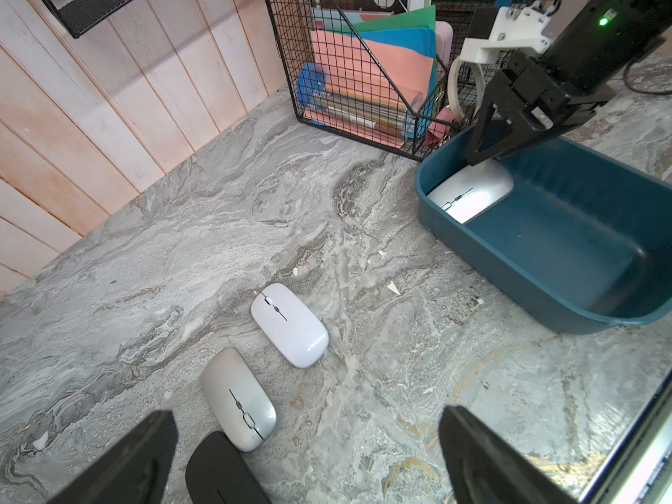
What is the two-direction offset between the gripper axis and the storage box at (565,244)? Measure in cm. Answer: Right 29.3 centimeters and down 4.4 centimeters
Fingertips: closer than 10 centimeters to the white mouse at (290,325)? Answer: No
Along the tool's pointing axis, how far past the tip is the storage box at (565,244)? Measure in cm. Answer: 22.9 centimeters
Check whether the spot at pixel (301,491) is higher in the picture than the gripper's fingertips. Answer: No
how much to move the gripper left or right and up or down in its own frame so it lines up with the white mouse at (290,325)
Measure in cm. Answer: Left 2.1 centimeters and down 12.8 centimeters
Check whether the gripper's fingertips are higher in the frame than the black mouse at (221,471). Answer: Yes
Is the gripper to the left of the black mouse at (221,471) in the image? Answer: No
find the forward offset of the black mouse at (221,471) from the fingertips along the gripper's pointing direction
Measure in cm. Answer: 9.9 centimeters
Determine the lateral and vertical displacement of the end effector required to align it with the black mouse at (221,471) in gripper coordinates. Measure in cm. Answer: Left 8.6 centimeters and down 21.8 centimeters
